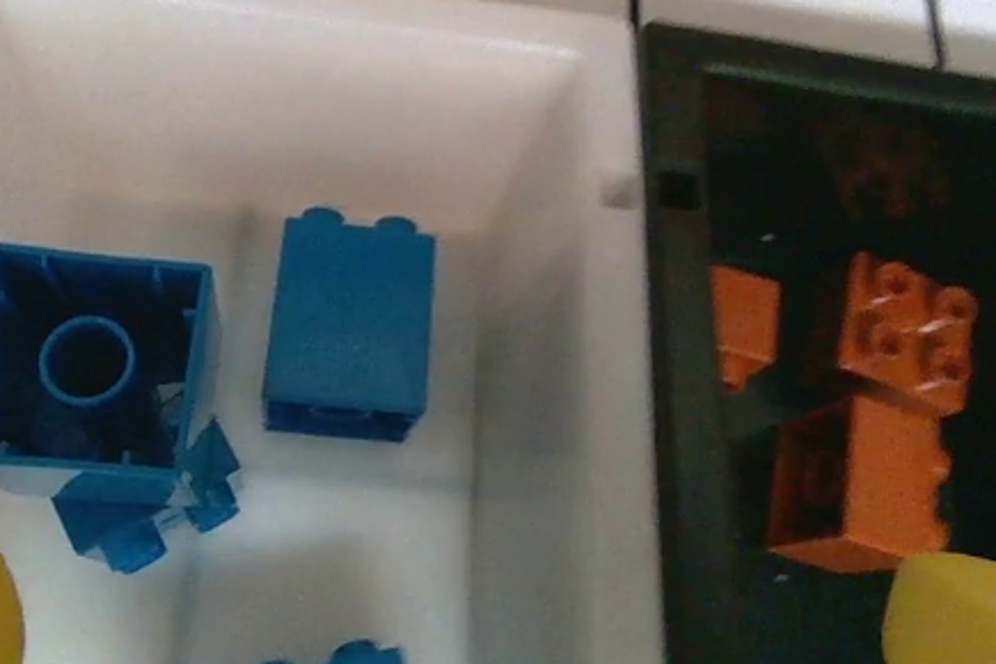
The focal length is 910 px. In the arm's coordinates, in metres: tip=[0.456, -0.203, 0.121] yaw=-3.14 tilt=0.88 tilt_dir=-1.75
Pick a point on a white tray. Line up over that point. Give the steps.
White tray: at (282, 12)
Going straight down, the gripper lands at: (338, 625)
Gap right in the image ~ -0.022 m
Gap up in the image ~ 0.094 m
Image right, in the arm's axes = (cos(yaw), sin(yaw)) = (cos(-3.14), sin(-3.14)) = (-1.000, -0.002)
Image up, in the arm's axes = (-sin(yaw), cos(yaw)) = (0.002, -1.000)
Move = gap right * image right + gap up * image up = -0.022 * (-1.000, -0.002) + 0.094 * (0.002, -1.000) = (0.022, -0.094) m
New position = tip + move = (0.456, -0.203) + (0.022, -0.094) = (0.478, -0.297) m
Length of the move = sqrt(0.022**2 + (-0.094)**2) = 0.097 m
Lined up before moving (within 0.02 m)? 0.097 >= 0.02, so no
